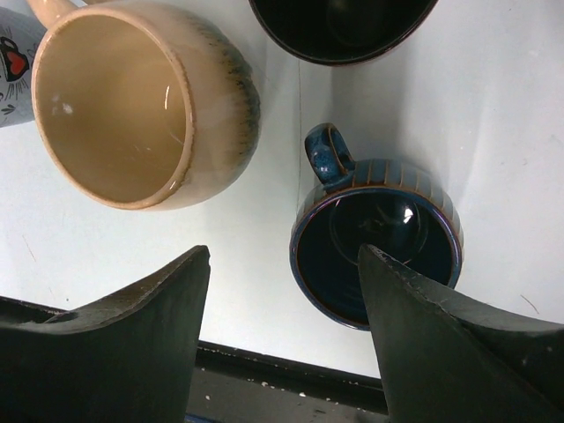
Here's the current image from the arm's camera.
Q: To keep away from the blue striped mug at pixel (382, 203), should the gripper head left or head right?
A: left
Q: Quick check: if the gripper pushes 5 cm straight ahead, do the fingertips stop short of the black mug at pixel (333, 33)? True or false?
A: true
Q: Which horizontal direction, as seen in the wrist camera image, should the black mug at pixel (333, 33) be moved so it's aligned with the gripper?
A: left
